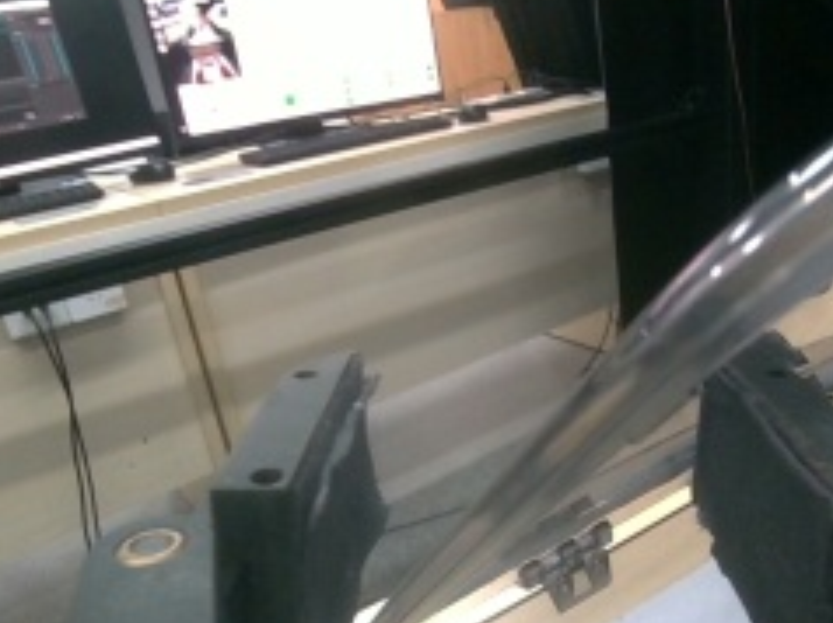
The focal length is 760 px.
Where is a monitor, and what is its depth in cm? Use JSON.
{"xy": [285, 26], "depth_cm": 152.0}
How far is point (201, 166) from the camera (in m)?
1.453
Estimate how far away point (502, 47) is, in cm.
193.8
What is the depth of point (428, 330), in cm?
156.3
